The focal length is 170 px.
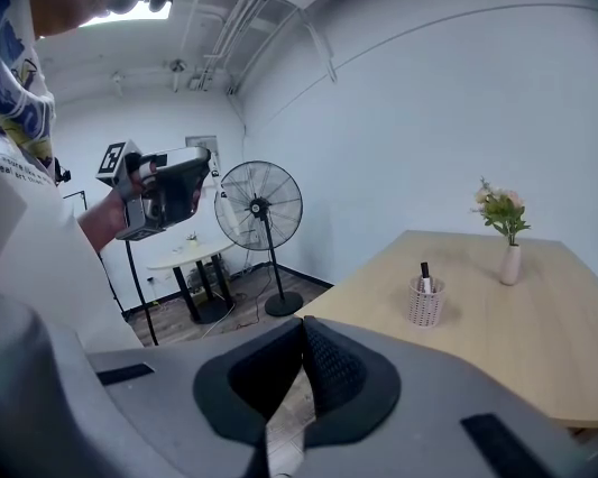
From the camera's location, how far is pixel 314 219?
178.6cm

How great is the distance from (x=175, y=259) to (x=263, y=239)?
831 millimetres

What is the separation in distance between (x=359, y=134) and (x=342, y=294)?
3.918 feet

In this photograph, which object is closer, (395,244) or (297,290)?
(395,244)

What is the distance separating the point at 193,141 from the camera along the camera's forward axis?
6.785 ft

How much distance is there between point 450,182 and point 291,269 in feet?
6.960

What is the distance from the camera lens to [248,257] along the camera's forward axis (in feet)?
9.210

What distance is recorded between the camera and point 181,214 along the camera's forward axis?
9.70 inches

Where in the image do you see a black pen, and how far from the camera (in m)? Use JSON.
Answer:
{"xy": [424, 270], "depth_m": 0.348}

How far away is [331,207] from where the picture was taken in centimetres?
155.9

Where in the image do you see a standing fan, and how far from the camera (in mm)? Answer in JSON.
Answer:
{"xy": [258, 208], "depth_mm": 1501}

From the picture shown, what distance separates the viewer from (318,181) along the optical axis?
1.597m

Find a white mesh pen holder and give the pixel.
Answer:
(424,303)

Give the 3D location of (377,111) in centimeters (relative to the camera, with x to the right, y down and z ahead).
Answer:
(55.3, -90.2, 96.1)

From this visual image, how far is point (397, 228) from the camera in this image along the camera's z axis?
1.127 m

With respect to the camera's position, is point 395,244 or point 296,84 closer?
point 395,244

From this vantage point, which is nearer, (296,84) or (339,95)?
(339,95)

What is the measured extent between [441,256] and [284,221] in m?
1.223

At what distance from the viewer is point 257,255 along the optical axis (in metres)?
2.900

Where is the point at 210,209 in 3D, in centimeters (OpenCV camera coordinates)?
(-133.7, -44.2, 238.0)
